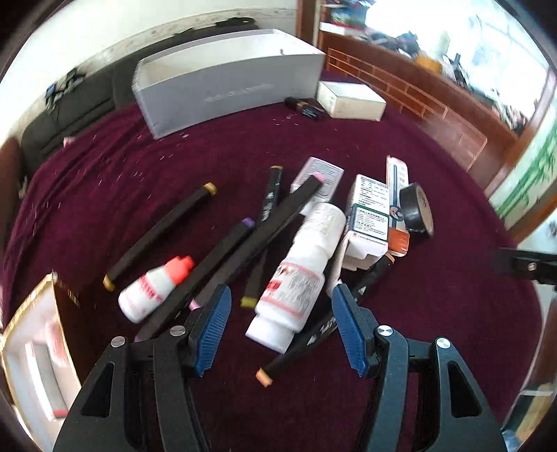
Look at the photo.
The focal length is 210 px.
straight-line distance the surface at (272, 176) to the surface at (143, 251): 0.145 m
straight-line distance the surface at (368, 387) to the surface at (242, 146): 0.289 m
straight-line distance the surface at (367, 63) to the surface at (330, 79): 0.621 m
the surface at (242, 146) range from camera: 0.253 m
range delta the surface at (367, 63) minus the surface at (247, 154): 0.454 m
